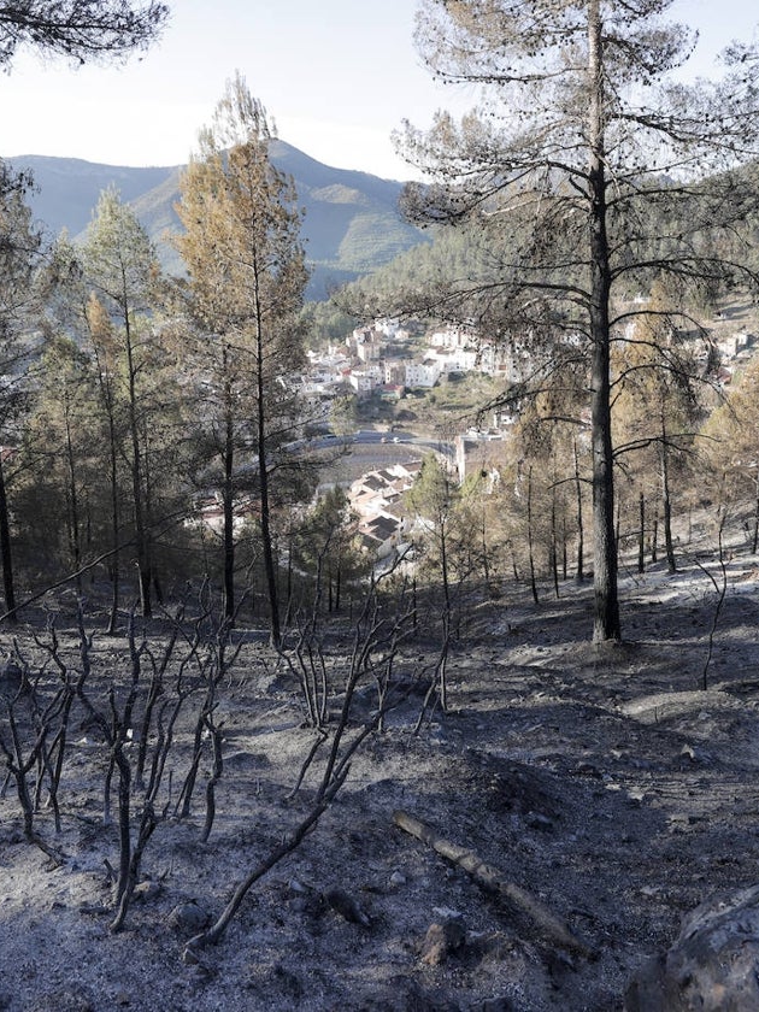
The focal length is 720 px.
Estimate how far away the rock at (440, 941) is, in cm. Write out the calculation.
Edges: (443, 918), (443, 964)
Real size: about 19.3 cm
Size in pixels = 964 - 918 = 46 px
Depth = focal length * real size / size in pixels = 720 * 19.3 / 46 = 302.1 cm
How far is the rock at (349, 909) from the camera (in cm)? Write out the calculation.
Edges: (325, 888), (369, 927)
Real size: about 26.4 cm
Size in pixels = sqrt((369 - 325)^2 + (927 - 888)^2) = 59 px
Depth = focal length * real size / size in pixels = 720 * 26.4 / 59 = 322.2 cm
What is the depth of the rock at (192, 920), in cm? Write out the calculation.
Edges: (203, 905), (175, 933)
Real size: about 16.1 cm
Size in pixels = sqrt((203 - 175)^2 + (933 - 905)^2) = 40 px
Depth = focal length * real size / size in pixels = 720 * 16.1 / 40 = 289.8 cm
